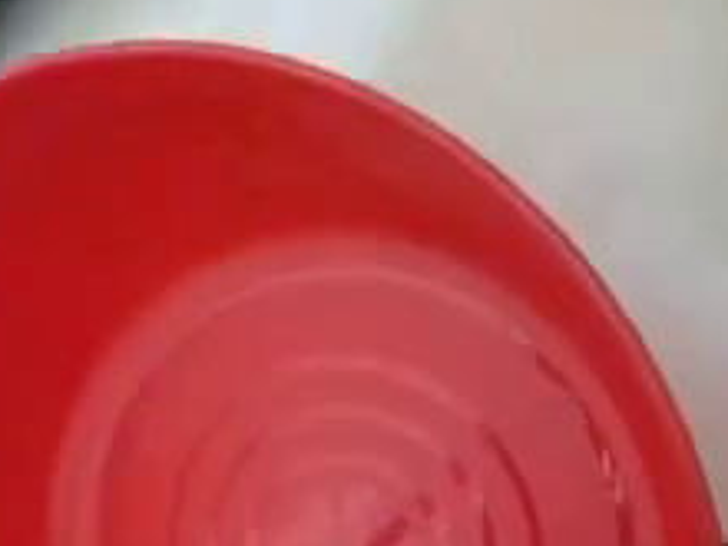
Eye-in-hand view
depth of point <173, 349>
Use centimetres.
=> 14.5 centimetres
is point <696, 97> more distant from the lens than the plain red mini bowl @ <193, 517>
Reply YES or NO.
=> YES
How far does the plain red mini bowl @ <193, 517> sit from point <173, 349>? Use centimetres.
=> 2.2 centimetres
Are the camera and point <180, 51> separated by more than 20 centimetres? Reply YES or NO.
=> NO
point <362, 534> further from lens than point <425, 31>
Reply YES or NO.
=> NO
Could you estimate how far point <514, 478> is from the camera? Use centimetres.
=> 12.5 centimetres
